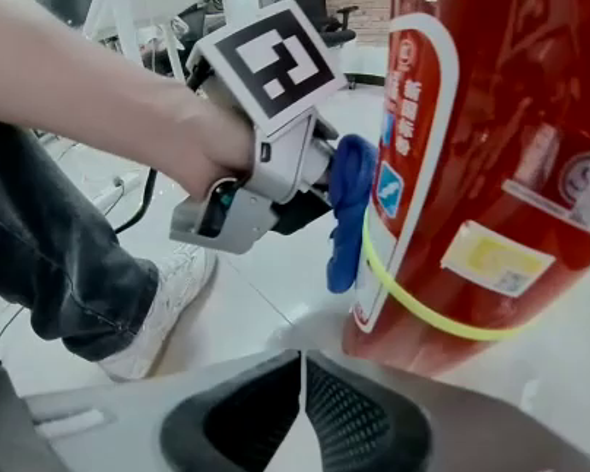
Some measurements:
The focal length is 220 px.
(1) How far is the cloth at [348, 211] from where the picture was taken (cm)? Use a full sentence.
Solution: The range from the camera to the cloth at [348, 211] is 16 centimetres.
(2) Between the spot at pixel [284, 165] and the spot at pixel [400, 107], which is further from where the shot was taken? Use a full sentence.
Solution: Between the spot at pixel [400, 107] and the spot at pixel [284, 165], the one lying at greater depth is the spot at pixel [284, 165].
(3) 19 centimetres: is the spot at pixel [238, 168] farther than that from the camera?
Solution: No.
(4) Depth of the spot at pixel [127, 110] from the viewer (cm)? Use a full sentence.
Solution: The spot at pixel [127, 110] lies at roughly 11 centimetres from the camera.
